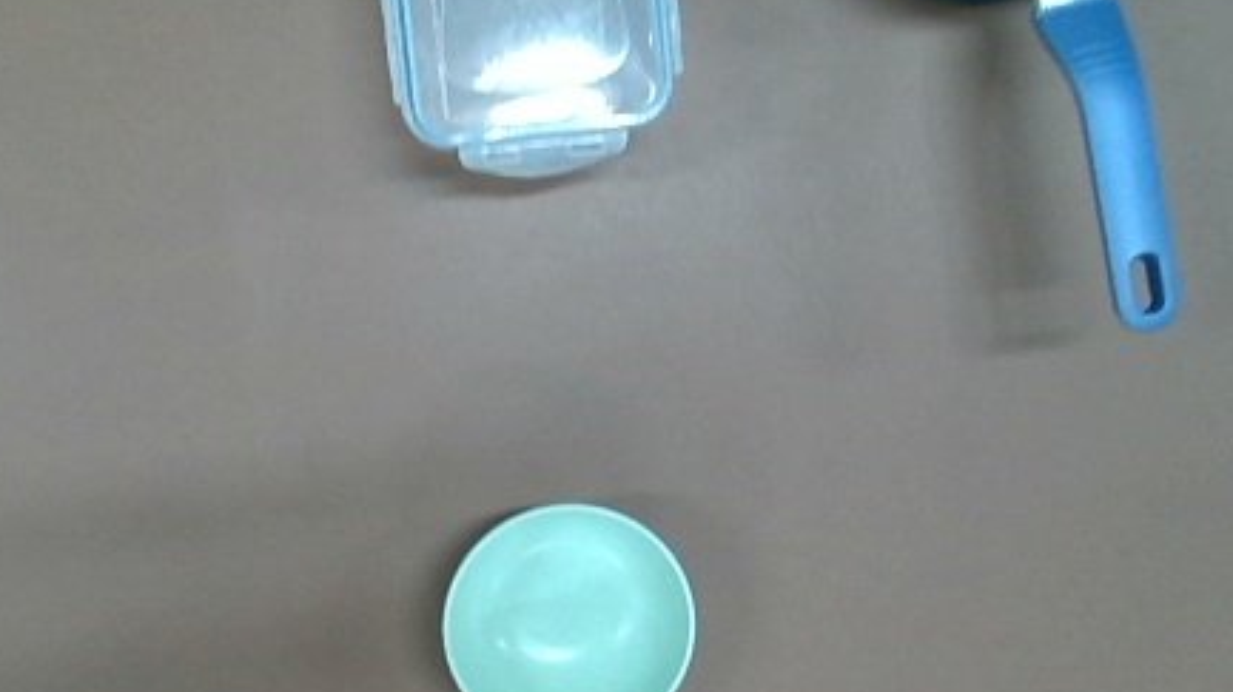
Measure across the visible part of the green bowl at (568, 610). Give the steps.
Actual size ≈ 13.7 cm
Edge pixels: (445, 626), (693, 626)
Size in the image = 693 - 445 = 248 px
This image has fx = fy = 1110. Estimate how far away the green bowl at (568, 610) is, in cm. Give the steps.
Depth = focal length · actual size / size in the image = 1110 · 13.7 / 248 = 61.3 cm
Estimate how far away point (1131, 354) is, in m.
0.614
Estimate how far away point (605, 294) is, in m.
0.610
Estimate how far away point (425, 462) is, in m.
0.623
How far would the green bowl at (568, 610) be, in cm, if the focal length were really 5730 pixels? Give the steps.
Depth = focal length · actual size / size in the image = 5730 · 13.7 / 248 = 316.5 cm
